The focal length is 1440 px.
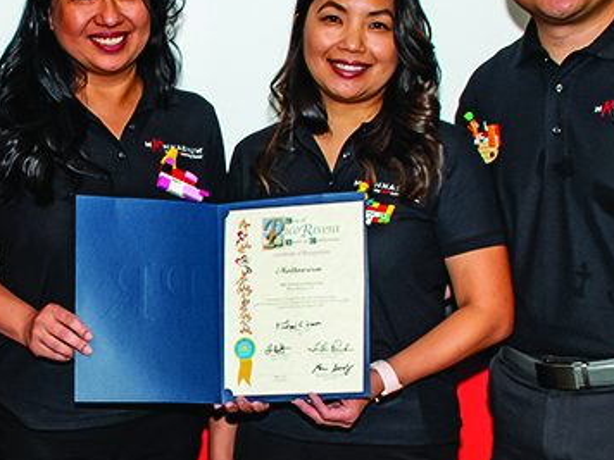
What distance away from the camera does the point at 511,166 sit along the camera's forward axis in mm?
2690

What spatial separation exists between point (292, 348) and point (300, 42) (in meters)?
0.55

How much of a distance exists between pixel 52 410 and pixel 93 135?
50 centimetres

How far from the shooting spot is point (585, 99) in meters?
2.61

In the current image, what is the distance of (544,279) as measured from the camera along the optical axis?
8.64 feet

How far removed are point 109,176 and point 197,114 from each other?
24cm

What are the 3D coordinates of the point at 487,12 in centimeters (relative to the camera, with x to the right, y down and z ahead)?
(36, -45, 313)

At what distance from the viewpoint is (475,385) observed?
3.20 meters

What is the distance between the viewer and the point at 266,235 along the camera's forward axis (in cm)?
248

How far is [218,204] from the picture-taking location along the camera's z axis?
257 centimetres

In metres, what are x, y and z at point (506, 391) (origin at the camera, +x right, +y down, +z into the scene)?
(0.36, 0.30, 2.75)

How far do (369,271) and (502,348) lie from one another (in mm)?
403

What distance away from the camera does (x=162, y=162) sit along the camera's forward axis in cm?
260

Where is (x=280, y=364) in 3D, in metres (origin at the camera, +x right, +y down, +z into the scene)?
(-0.05, 0.23, 2.46)

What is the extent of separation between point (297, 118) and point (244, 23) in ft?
1.82

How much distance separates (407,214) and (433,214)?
0.15 ft

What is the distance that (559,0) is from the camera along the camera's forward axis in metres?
2.58

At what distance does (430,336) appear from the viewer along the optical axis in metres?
2.49
